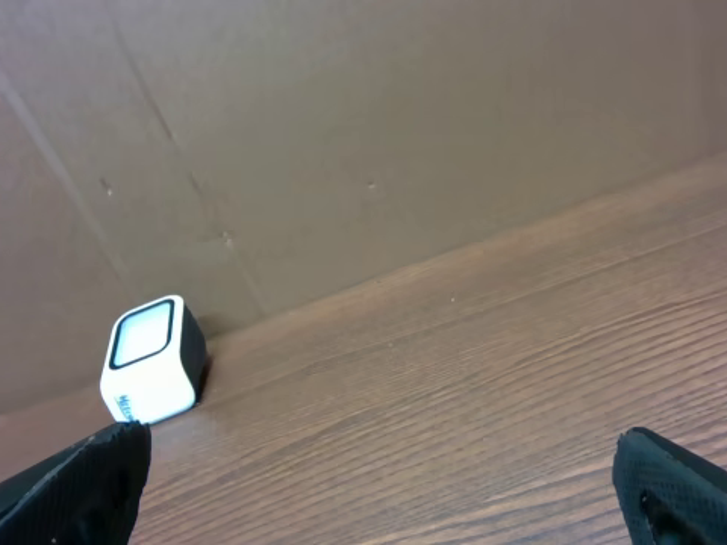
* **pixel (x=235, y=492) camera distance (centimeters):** 38.7
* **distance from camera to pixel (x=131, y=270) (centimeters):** 64.1
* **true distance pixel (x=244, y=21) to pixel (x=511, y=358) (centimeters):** 44.8
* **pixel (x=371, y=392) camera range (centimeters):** 43.7
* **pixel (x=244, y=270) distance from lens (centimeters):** 64.9
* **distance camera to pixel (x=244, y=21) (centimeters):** 53.8
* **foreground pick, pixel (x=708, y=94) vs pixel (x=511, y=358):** pixel (x=511, y=358)
